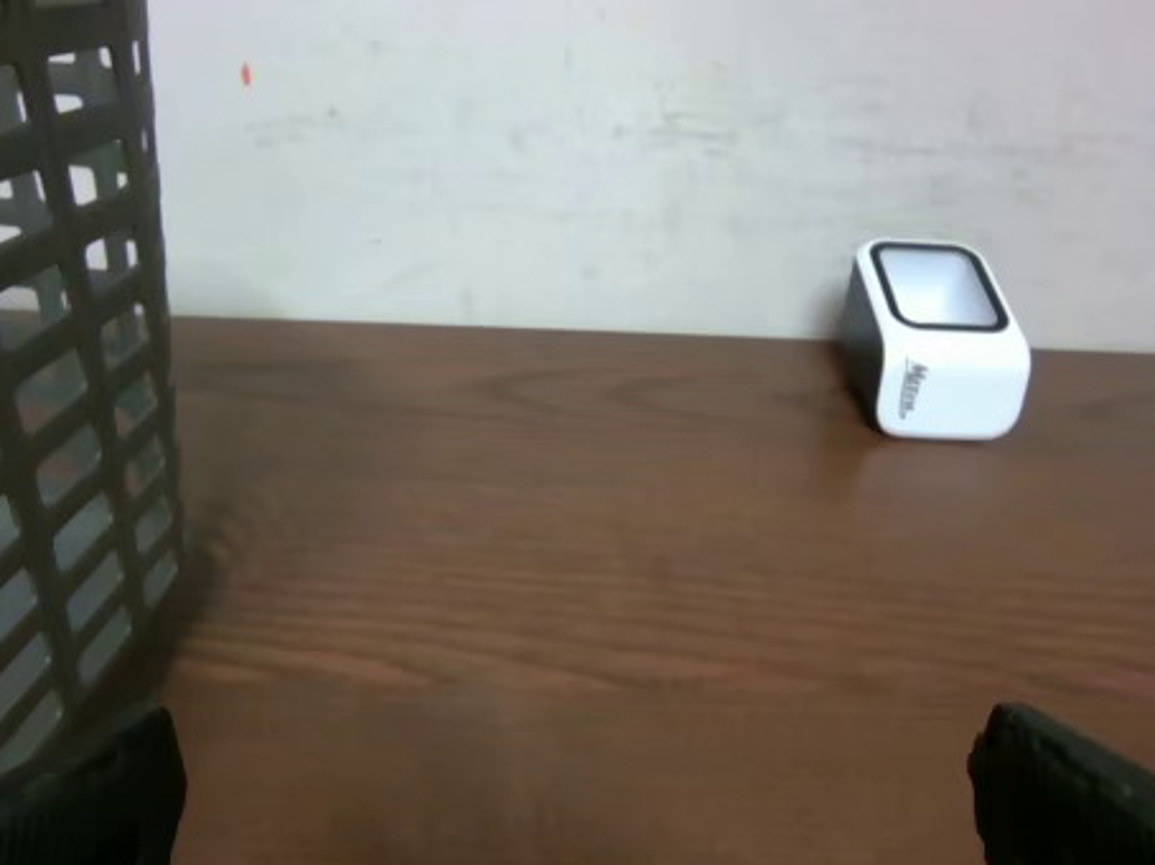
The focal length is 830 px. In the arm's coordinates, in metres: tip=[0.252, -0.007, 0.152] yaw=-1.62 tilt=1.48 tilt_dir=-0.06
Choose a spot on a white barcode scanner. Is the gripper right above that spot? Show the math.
White barcode scanner: at (940, 344)
Going straight down, the gripper lands: below the picture
Offset right in the picture: about 0.220 m
Offset up in the picture: about 0.378 m
Picture right, in the arm's axes = (cos(yaw), sin(yaw)) = (cos(-1.62), sin(-1.62)) = (-0.049, -0.999)
Picture up, in the arm's axes = (-sin(yaw), cos(yaw)) = (0.999, -0.049)
Move = offset right * picture right + offset up * picture up = 0.220 * (-0.049, -0.999) + 0.378 * (0.999, -0.049) = (0.367, -0.238) m
Target = tip + move = (0.252, -0.007) + (0.367, -0.238) = (0.619, -0.245) m
Length of the move = sqrt(0.367^2 + (-0.238)^2) = 0.437 m
Lined up (within 0.02 m)? 0.437 >= 0.02, so no
